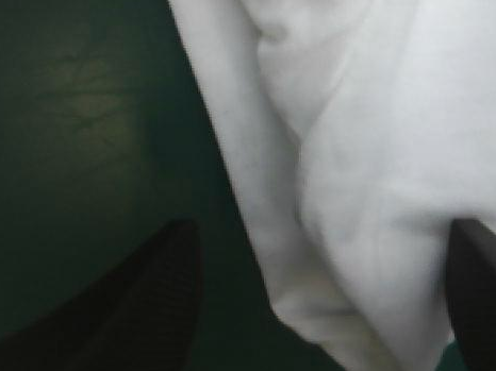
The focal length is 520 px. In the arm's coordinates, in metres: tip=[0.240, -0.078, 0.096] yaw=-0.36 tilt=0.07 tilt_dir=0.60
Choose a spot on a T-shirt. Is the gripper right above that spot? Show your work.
T-shirt: at (413, 101)
Going straight down, the gripper lands at: (330, 256)
Error right in the picture: about 0.019 m
Error up in the picture: about 0.035 m
Picture right, in the arm's axes = (cos(yaw), sin(yaw)) = (cos(-0.36), sin(-0.36)) = (0.936, -0.352)
Picture up, in the arm's axes = (-sin(yaw), cos(yaw)) = (0.352, 0.936)
Move = error right * picture right + error up * picture up = 0.019 * (0.936, -0.352) + 0.035 * (0.352, 0.936) = (0.030, 0.026) m
New position = tip + move = (0.240, -0.078) + (0.030, 0.026) = (0.270, -0.052) m
Distance to move = sqrt(0.030^2 + 0.026^2) = 0.040 m
Lined up (within 0.02 m)? 0.040 >= 0.02, so no
